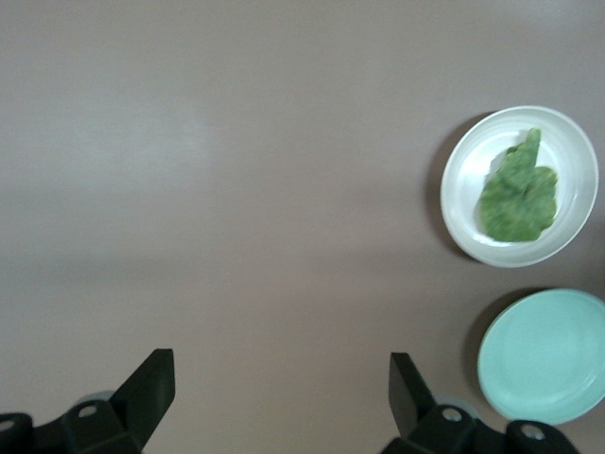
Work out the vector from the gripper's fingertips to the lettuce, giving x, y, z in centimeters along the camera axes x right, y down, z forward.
[27.8, -10.7, 29.5]

